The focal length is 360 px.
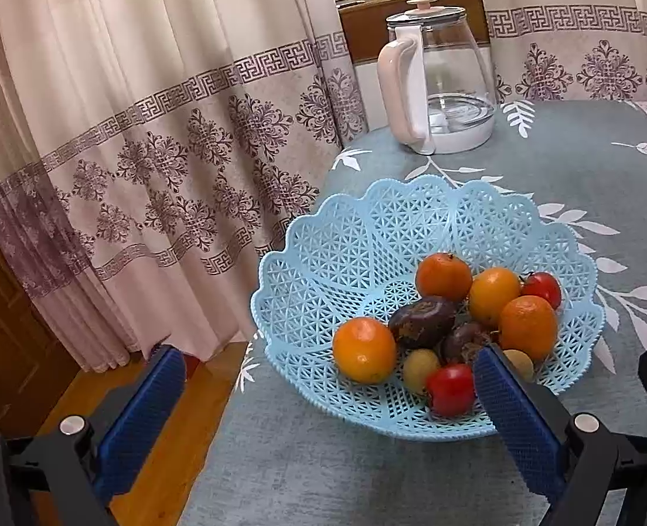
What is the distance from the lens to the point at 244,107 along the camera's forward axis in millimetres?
672

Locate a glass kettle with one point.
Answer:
(439, 92)

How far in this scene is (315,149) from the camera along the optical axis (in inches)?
26.62

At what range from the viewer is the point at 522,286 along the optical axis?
8.17 inches

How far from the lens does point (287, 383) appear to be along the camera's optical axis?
0.233 metres

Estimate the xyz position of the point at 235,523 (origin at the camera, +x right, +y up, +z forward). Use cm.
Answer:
(-5.0, -14.8, 16.1)

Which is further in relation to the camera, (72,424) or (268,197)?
(268,197)

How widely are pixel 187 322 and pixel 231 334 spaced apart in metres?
0.154

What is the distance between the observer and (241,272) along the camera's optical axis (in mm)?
902

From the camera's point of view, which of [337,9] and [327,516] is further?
[337,9]

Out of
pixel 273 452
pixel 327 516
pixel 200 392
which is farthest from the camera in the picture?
pixel 200 392

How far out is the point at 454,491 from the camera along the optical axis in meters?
0.149

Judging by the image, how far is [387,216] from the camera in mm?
293

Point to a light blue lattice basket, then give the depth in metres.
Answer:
(371, 227), 0.291 metres

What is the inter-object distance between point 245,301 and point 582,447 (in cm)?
91.1

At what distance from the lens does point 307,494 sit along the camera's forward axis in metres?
0.167

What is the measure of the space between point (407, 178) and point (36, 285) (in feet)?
4.477

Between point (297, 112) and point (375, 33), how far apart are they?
216 millimetres

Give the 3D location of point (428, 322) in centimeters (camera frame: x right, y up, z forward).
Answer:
(6.1, -3.5, 20.3)
